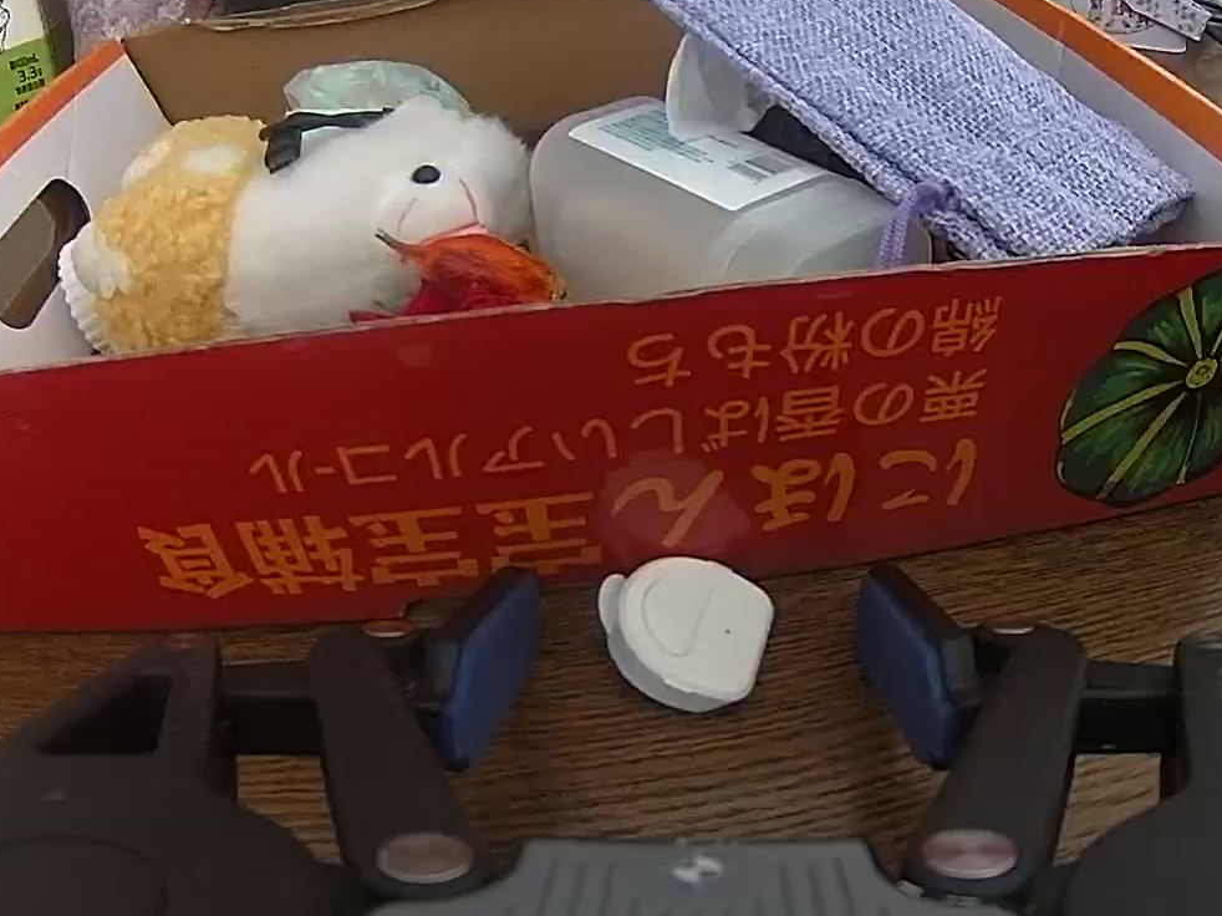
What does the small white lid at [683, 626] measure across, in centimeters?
3.0
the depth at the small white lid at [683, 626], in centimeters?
15.6
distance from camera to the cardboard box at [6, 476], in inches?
5.2
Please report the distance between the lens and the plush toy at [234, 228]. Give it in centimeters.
19.9
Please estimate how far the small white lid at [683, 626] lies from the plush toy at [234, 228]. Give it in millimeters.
139
